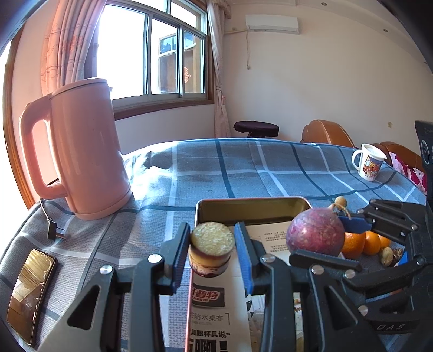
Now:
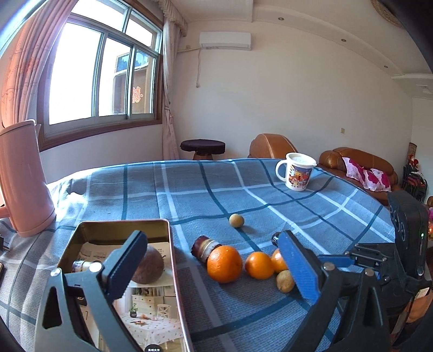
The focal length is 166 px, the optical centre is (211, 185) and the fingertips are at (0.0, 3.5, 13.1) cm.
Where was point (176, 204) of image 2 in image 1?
[283, 184]
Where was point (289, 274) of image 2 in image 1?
[391, 250]
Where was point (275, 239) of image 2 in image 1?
[374, 221]
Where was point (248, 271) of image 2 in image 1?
[365, 247]
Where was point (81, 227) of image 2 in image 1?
[199, 206]
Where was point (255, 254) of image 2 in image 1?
[368, 233]
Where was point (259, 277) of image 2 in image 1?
[372, 253]
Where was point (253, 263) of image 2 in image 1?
[370, 240]
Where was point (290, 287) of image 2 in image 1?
[390, 261]
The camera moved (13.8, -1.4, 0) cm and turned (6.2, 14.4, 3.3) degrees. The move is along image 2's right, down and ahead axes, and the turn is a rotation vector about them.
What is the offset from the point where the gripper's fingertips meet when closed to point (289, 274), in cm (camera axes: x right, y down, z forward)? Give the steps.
Same point in image 1: (391, 250)
Lens distortion: too large to triangulate
Depth ≈ 16.7 cm
Right of the camera ≈ 9.7 cm
Down from the camera ≈ 11.1 cm
From the fingertips = (right, down, depth) - fingertips = (9.7, 11.1, 16.7) - (0.0, 3.5, 13.1) = (9.7, 7.6, 3.6) cm
Would the fingertips close on that exact spot? no
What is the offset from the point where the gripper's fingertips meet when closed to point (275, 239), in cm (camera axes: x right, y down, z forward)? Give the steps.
Same point in image 1: (374, 221)
Lens distortion: too large to triangulate
Depth ≈ 23.5 cm
Right of the camera ≈ 9.9 cm
Down from the camera ≈ 8.5 cm
From the fingertips = (right, down, depth) - fingertips = (9.9, 8.5, 23.5) - (0.0, 3.5, 13.1) = (9.9, 5.0, 10.4) cm
Would the fingertips close on that exact spot? no
